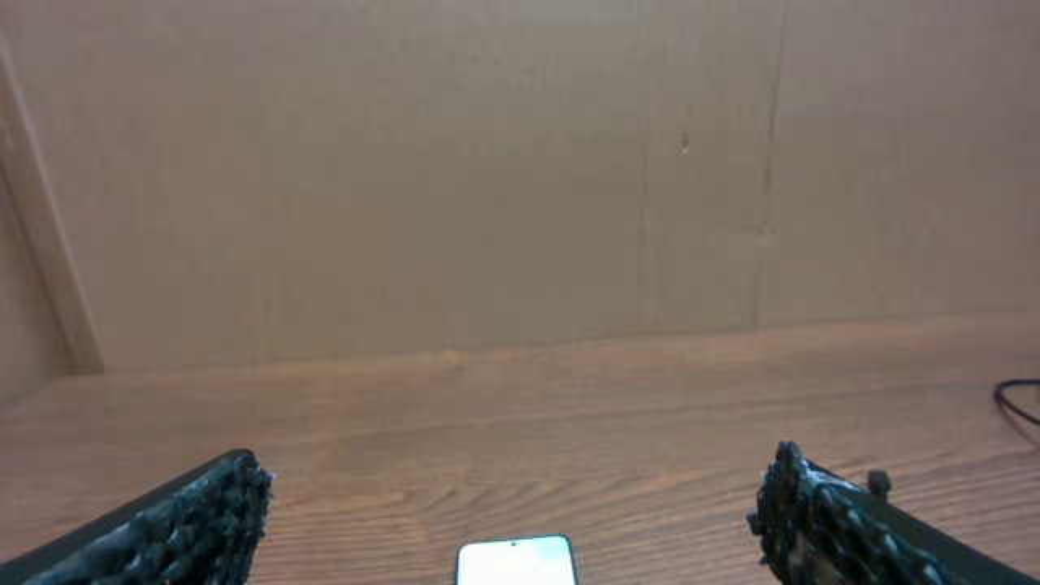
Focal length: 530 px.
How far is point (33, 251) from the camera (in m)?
0.605
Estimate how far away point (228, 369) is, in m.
0.644
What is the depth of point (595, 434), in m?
0.475
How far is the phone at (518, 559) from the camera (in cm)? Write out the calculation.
True size: about 7.4 cm
Edges: (459, 559), (572, 559)
Apparent size = 572 - 459 = 113 px
Distance from the camera = focal length * true size / apparent size = 530 * 7.4 / 113 = 34.7 cm
